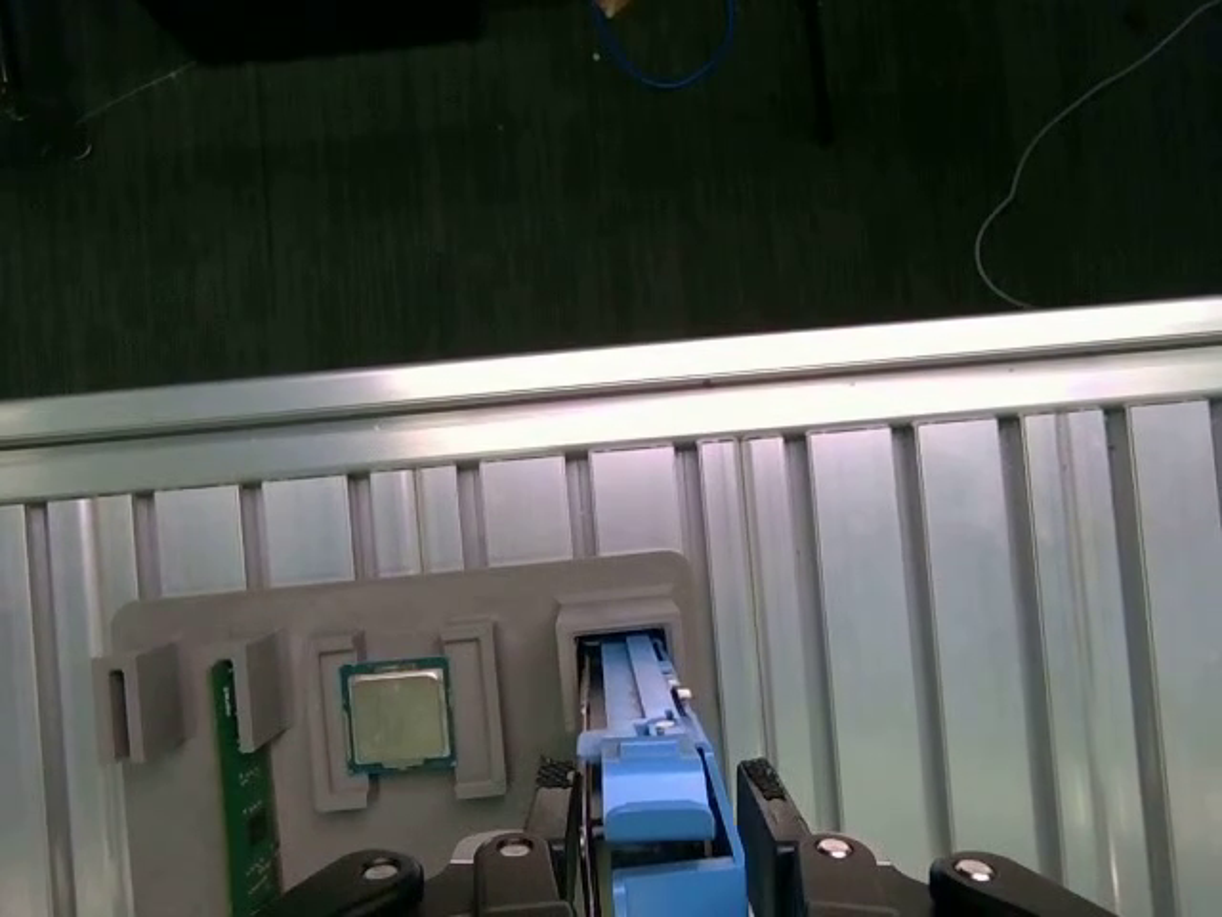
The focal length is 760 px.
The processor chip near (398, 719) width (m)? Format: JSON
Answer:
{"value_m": 0.035}
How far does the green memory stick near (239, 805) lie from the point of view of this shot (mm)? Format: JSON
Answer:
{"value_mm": 242}
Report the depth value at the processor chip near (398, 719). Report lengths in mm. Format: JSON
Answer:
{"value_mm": 250}
